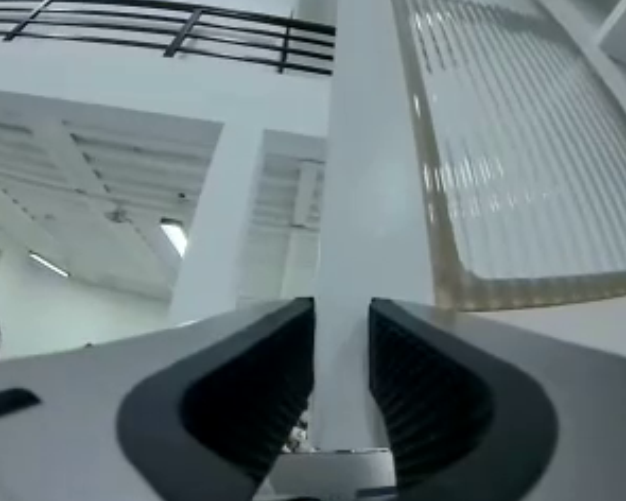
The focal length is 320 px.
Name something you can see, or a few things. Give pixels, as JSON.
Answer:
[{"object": "ribbed-glass cabinet door", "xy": [552, 147]}]

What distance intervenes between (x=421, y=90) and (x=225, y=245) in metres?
1.244

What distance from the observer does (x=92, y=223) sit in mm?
3704

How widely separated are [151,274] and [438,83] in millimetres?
5321

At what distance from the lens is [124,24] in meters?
2.003

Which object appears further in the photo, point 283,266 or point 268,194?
point 283,266

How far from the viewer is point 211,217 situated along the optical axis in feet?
4.480

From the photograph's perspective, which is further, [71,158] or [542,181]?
[71,158]

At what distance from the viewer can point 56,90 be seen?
1.500 metres

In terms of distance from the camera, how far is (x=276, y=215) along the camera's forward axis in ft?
8.939

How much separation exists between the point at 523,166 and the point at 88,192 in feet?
12.491

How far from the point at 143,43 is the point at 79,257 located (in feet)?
13.058

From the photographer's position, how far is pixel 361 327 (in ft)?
0.417

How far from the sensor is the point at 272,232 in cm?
304.9

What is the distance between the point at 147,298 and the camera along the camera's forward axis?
5.245 meters

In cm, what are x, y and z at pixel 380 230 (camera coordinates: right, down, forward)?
(2.9, -0.8, 13.8)

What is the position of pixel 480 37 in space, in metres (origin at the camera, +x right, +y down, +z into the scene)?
(0.138, -0.166, 0.198)

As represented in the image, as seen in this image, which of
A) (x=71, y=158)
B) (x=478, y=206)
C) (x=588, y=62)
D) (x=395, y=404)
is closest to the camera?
(x=395, y=404)
